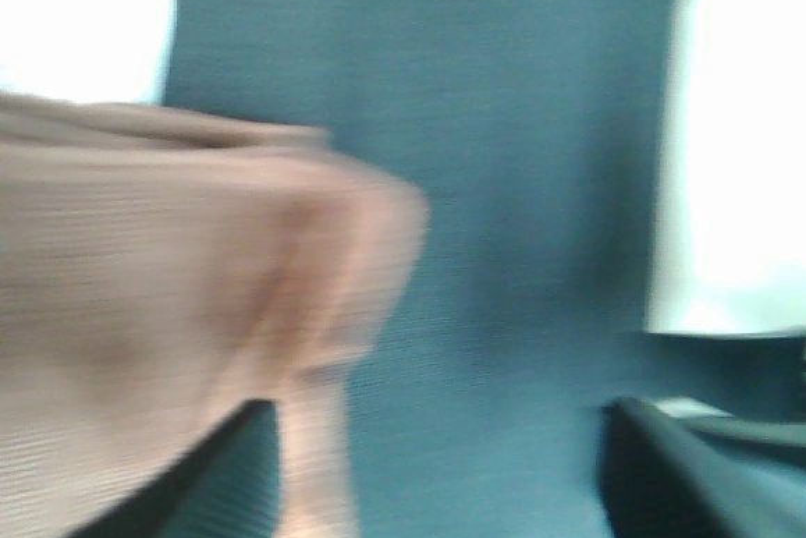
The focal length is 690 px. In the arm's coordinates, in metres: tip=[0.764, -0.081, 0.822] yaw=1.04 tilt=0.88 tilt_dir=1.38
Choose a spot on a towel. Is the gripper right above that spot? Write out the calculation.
Towel: at (169, 314)
Spot straight below the gripper: (181, 363)
Gap right in the image ≈ -0.003 m
Gap up in the image ≈ 0.013 m
Image right, in the arm's axes = (cos(yaw), sin(yaw)) = (cos(1.04), sin(1.04)) = (0.506, 0.862)
Image up, in the arm's axes = (-sin(yaw), cos(yaw)) = (-0.862, 0.506)
Move = gap right · image right + gap up · image up = -0.003 · (0.506, 0.862) + 0.013 · (-0.862, 0.506) = (-0.013, 0.004) m
Goal = tip + move = (0.764, -0.081) + (-0.013, 0.004) = (0.751, -0.077) m
Distance to move = √((-0.013)² + 0.004²) = 0.014 m
Lined up (within 0.02 m)? 0.014 < 0.02, so yes
